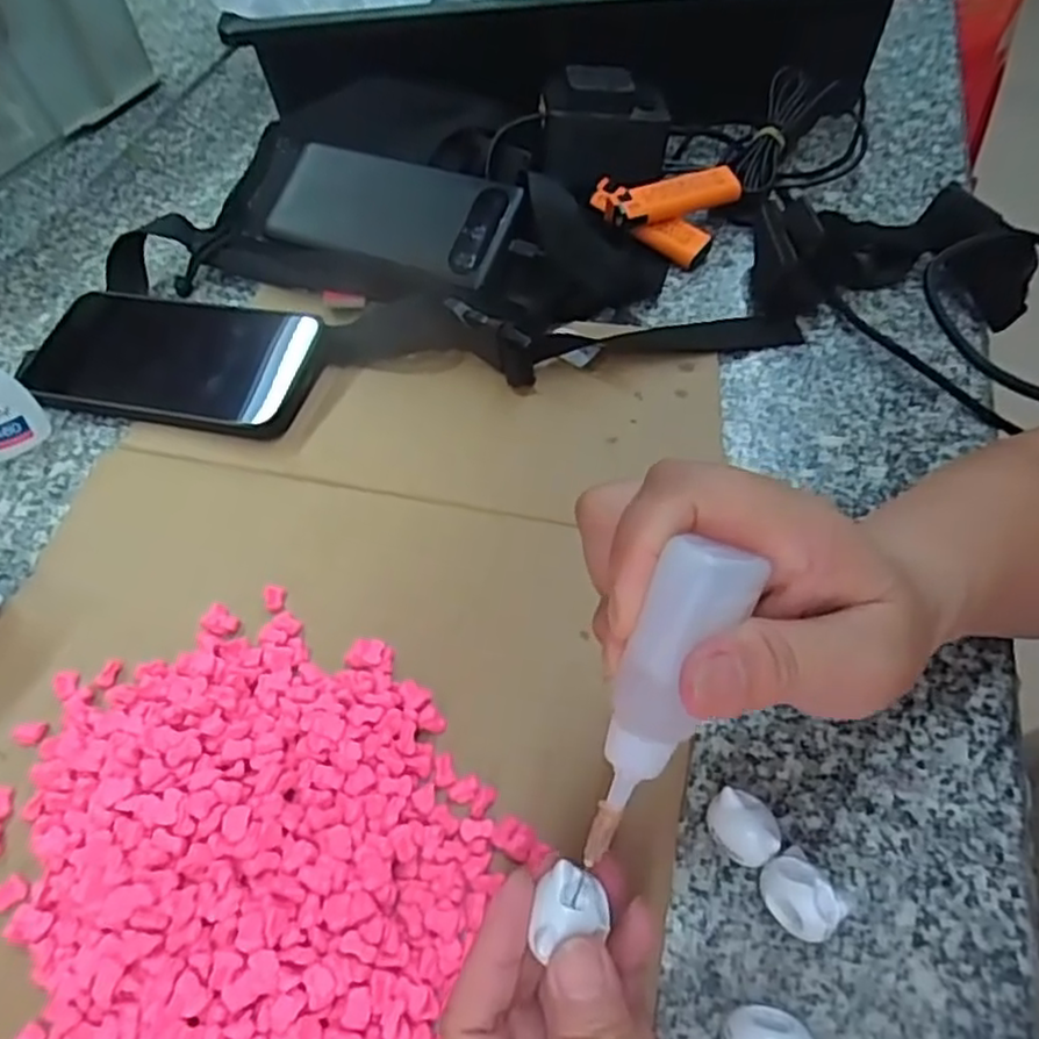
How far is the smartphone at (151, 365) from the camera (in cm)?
43.4
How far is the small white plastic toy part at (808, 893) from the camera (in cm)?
25.8
